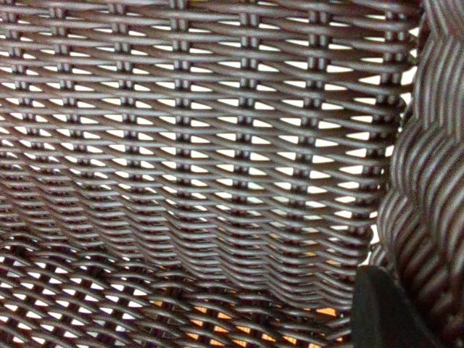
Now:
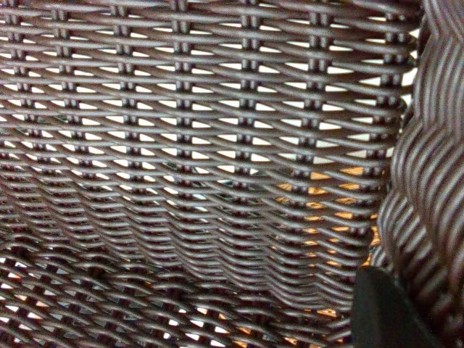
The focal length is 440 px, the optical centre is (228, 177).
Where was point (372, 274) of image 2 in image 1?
on the gripper
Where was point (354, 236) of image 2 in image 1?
moved
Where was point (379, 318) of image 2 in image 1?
on the gripper
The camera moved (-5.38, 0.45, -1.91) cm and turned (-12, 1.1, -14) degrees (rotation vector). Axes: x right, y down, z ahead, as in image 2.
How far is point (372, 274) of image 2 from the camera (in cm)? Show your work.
Match in image 1: it moves with the camera, so can't triangulate
Estimated depth: about 11.5 cm
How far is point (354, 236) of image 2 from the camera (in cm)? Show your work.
Match in image 1: it moved, so can't triangulate
Estimated depth: about 17.3 cm
